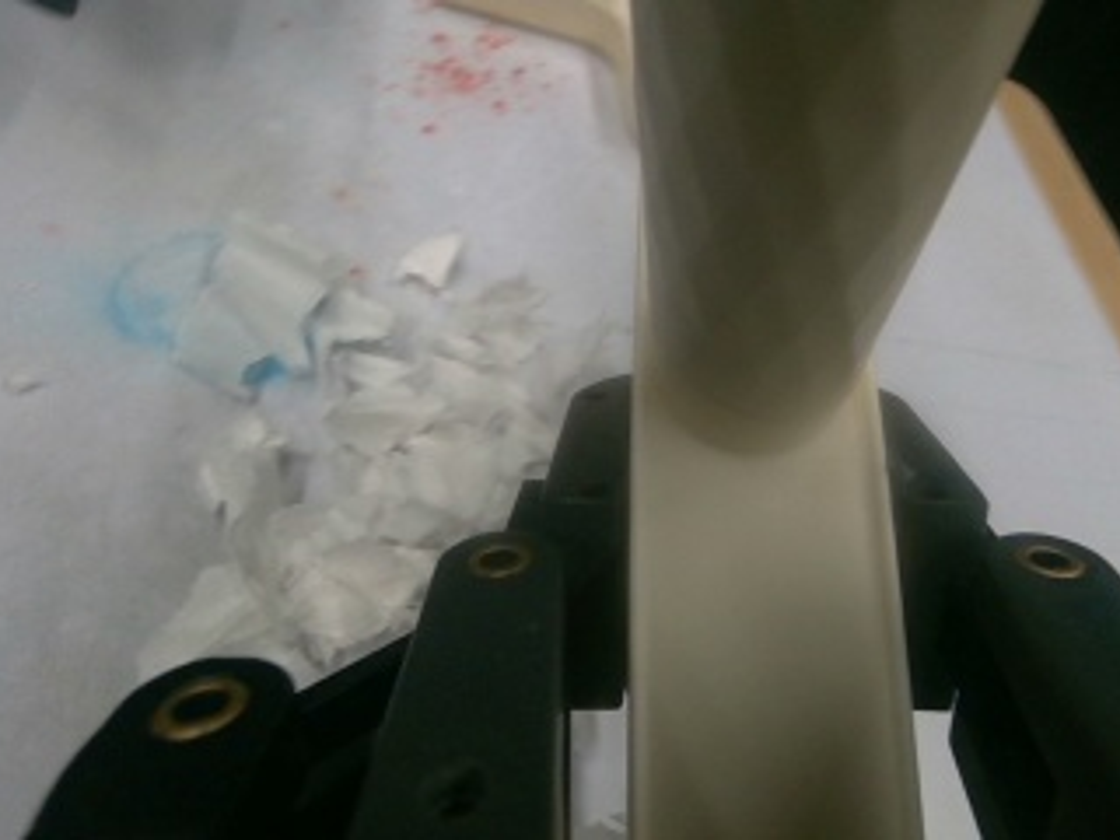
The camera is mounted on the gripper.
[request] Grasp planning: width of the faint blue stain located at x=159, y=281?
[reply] around 0.017 metres
